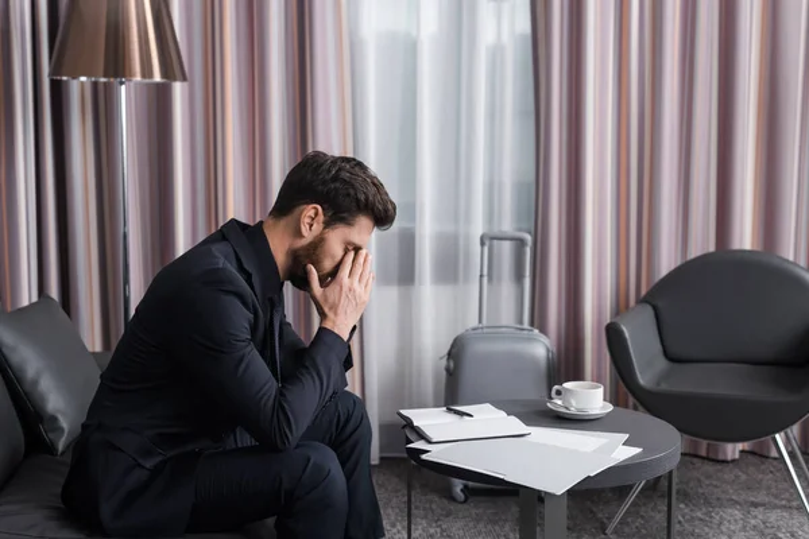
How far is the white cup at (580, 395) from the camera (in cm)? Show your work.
Endpoints: (551, 395), (604, 395)
Physical size ≈ 11.9 cm
Size in pixels = 604 - 551 = 53 px
Focal length ≈ 940 px
Distance = focal length × physical size / size in pixels = 940 × 11.9 / 53 = 211.1 cm
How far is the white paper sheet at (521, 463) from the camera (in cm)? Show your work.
Endpoints: (421, 457), (614, 451)
Physical size ≈ 36.2 cm
Size in pixels = √((614 - 421)² + (457 - 451)²) = 193 px
Distance = focal length × physical size / size in pixels = 940 × 36.2 / 193 = 176.3 cm
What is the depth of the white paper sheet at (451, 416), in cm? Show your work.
Endpoints: (401, 418), (504, 411)
Physical size ≈ 23.0 cm
Size in pixels = √((504 - 401)² + (418 - 411)²) = 103 px
Distance = focal length × physical size / size in pixels = 940 × 23.0 / 103 = 209.9 cm
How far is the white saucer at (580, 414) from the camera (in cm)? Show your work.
Endpoints: (546, 405), (614, 407)
Physical size ≈ 15.2 cm
Size in pixels = √((614 - 546)² + (407 - 405)²) = 68 px
Distance = focal length × physical size / size in pixels = 940 × 15.2 / 68 = 210.1 cm
